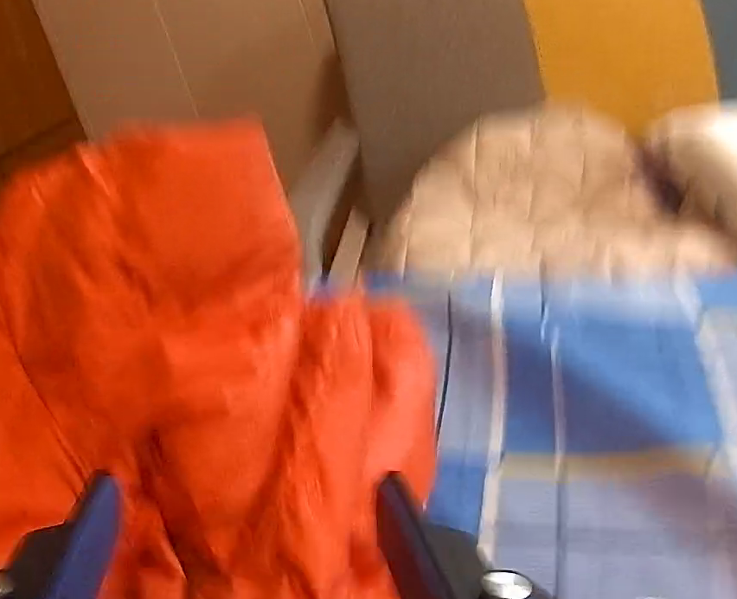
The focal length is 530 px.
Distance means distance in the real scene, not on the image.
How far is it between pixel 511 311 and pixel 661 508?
0.202 metres

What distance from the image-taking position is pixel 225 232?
0.700 ft

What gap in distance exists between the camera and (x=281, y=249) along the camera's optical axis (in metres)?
0.218

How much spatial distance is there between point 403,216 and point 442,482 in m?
0.522

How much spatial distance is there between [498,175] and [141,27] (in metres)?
1.111

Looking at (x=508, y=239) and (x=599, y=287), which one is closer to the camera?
(x=599, y=287)

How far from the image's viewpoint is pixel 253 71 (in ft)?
4.341

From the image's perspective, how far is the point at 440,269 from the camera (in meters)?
0.680

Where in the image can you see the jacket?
(161, 464)

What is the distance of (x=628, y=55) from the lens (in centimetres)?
84.8

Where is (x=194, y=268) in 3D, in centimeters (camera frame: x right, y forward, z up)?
(-7.0, 21.0, 1.3)

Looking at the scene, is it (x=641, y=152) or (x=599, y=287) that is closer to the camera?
(x=599, y=287)

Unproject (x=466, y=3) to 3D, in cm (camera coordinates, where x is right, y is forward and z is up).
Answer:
(21.0, 88.4, 55.0)

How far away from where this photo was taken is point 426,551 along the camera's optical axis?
0.085m

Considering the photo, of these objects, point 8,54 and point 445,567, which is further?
point 8,54

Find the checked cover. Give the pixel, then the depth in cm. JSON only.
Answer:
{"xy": [681, 464], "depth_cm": 26.1}

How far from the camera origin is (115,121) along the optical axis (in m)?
1.460

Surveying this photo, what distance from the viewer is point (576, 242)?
731 millimetres

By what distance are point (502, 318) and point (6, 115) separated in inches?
56.08
